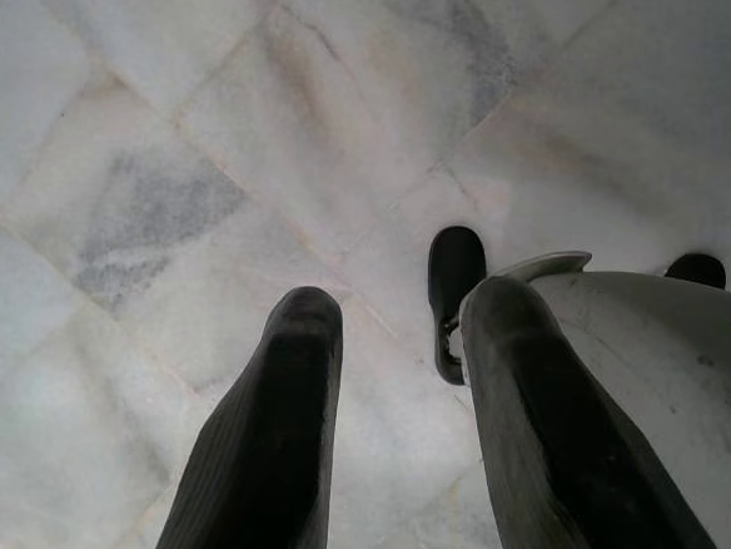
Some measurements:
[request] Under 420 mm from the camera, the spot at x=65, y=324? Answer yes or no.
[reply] no
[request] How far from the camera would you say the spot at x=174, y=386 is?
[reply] 678 mm
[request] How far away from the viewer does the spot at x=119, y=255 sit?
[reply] 662 mm
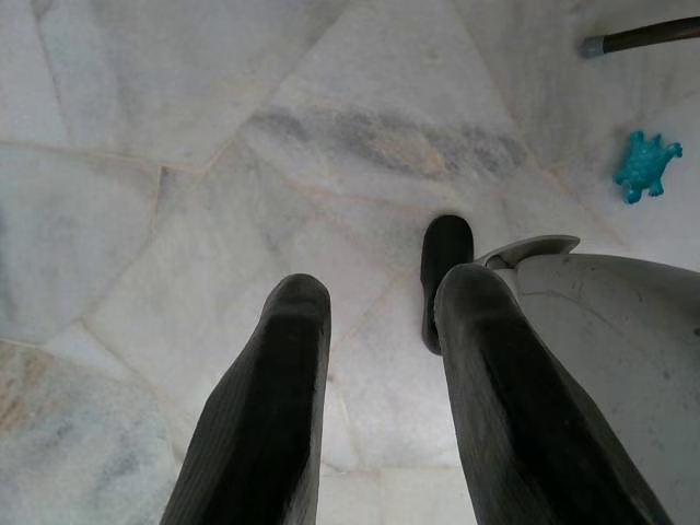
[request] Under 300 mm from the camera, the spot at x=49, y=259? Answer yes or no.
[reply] no
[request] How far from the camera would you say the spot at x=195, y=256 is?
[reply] 658 mm
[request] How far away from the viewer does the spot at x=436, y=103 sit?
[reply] 619 mm
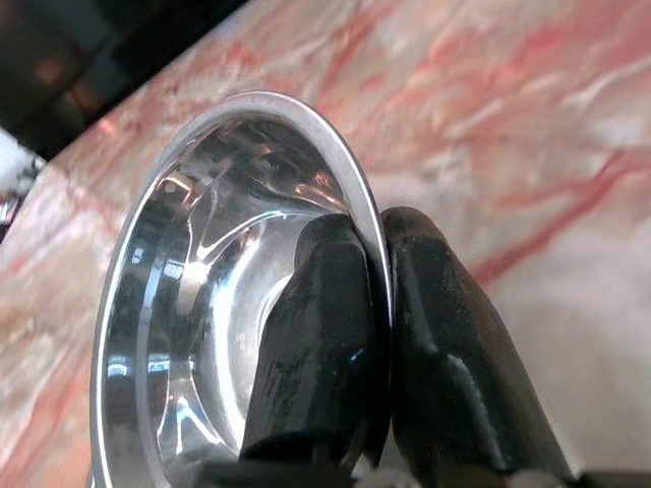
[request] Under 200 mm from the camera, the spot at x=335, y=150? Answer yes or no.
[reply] yes
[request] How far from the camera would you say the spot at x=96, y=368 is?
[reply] 167 mm
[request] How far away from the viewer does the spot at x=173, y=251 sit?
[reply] 176 mm
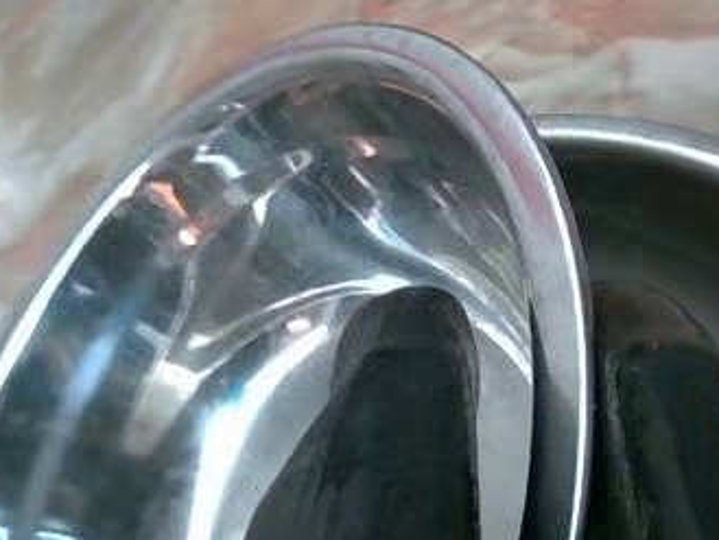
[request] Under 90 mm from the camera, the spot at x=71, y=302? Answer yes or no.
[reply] no
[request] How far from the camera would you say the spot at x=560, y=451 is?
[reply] 71 mm
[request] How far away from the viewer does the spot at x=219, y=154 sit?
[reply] 162 mm
